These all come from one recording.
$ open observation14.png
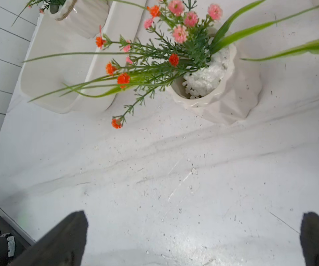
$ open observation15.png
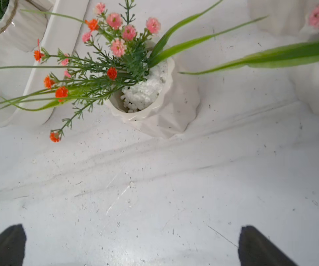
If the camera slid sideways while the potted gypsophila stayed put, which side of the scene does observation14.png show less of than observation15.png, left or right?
right

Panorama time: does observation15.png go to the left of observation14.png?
no

